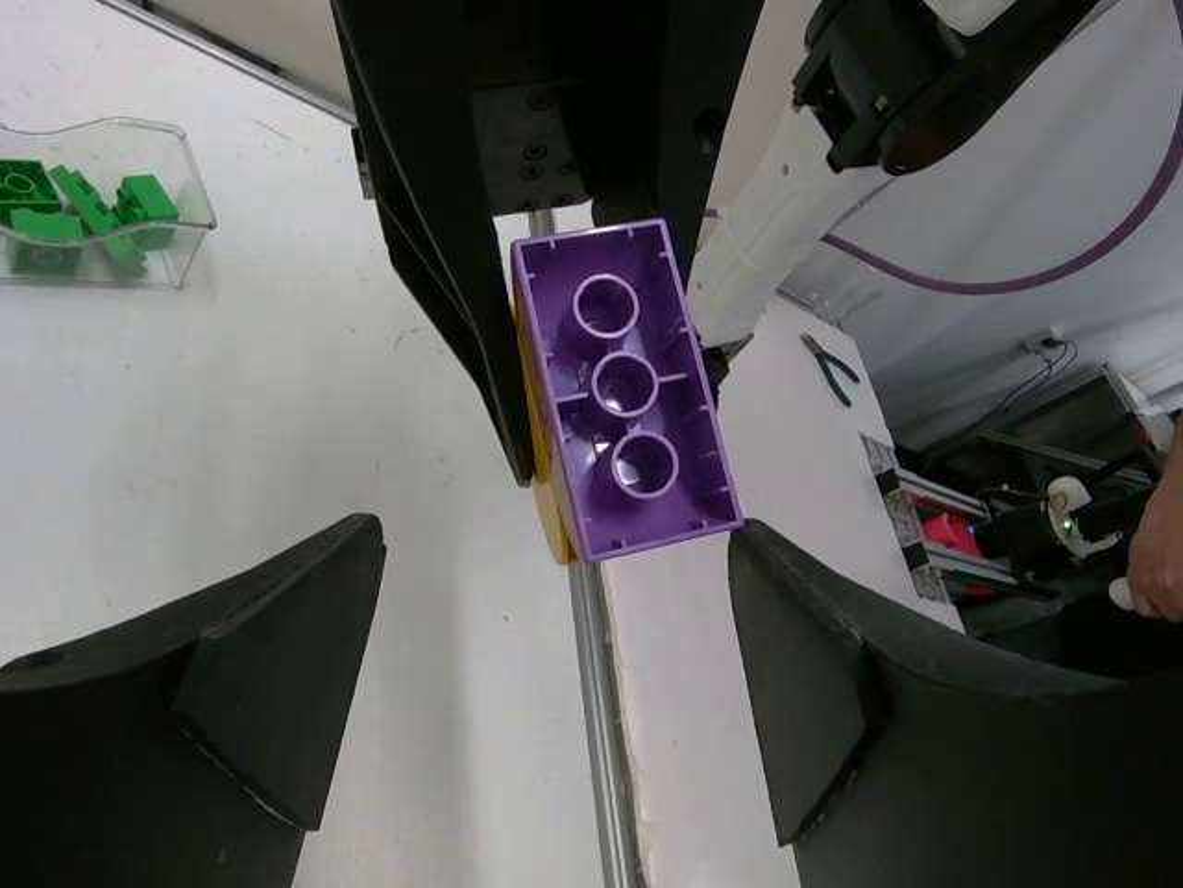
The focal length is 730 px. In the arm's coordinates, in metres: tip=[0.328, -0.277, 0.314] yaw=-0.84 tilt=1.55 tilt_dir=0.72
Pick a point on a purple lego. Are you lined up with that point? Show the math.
Purple lego: at (638, 454)
Spot straight below the gripper: (551, 532)
Gap right in the picture ≈ 0.007 m
Gap up in the picture ≈ 0.010 m
Picture right, in the arm's axes = (cos(yaw), sin(yaw)) = (cos(-0.84), sin(-0.84)) = (0.667, -0.745)
Picture up, in the arm's axes = (-sin(yaw), cos(yaw)) = (0.745, 0.667)
Move = gap right * picture right + gap up * picture up = 0.007 * (0.667, -0.745) + 0.010 * (0.745, 0.667) = (0.012, 0.001) m
Goal = tip + move = (0.328, -0.277) + (0.012, 0.001) = (0.340, -0.276) m
Length of the move = sqrt(0.012^2 + 0.001^2) = 0.012 m
Lined up (within 0.02 m)? 0.012 < 0.02, so yes
